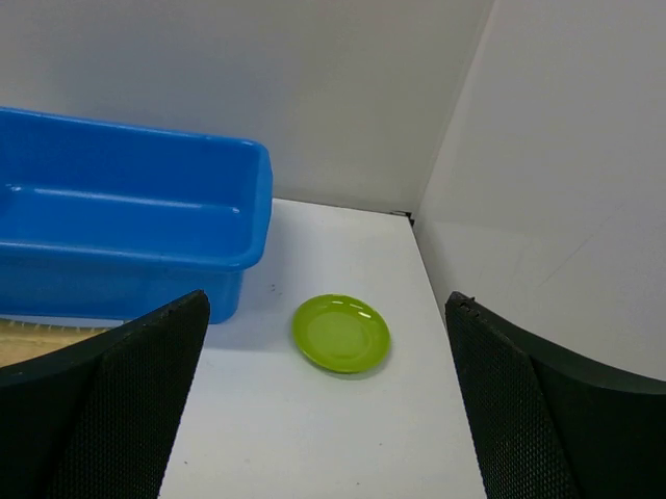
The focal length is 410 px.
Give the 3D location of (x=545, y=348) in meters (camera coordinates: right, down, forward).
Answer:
(0.046, 0.023, 0.092)

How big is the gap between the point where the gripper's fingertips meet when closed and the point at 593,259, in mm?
376

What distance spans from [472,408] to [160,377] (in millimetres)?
88

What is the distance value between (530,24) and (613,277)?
40.3cm

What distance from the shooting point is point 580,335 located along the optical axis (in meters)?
0.422

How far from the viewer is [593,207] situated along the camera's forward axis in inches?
16.72

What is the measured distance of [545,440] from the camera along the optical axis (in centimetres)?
7.6

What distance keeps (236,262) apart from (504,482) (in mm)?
444

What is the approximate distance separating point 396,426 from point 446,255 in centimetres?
35.5

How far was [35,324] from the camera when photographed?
0.529 metres

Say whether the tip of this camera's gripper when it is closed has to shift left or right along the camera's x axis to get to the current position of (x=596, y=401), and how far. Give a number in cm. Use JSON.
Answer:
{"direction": "right", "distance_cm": 4.4}

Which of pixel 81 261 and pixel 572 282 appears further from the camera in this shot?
pixel 81 261

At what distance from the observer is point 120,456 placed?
90 millimetres

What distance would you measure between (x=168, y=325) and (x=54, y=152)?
2.574 ft

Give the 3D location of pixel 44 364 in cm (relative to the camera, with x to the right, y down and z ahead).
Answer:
(-6.0, 2.4, 8.1)

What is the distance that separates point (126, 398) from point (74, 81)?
0.880 meters

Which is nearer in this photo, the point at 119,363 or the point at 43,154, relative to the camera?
the point at 119,363

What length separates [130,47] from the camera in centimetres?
72.9

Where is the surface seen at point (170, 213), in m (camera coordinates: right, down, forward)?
(-0.327, -0.063, 0.774)

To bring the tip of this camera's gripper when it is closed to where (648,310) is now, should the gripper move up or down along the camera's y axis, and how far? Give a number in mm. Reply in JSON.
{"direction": "down", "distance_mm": 36}

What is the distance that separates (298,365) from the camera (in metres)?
0.569

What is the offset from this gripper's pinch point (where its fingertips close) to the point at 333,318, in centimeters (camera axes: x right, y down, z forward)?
(-0.8, 9.5, 49.7)

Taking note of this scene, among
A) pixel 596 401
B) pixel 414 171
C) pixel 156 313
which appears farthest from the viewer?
pixel 414 171

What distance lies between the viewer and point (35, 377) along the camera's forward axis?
70 millimetres

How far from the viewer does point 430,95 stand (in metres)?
0.811

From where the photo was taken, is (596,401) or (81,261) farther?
(81,261)

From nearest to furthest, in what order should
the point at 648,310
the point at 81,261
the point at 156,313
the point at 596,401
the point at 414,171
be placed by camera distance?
the point at 596,401, the point at 156,313, the point at 648,310, the point at 81,261, the point at 414,171
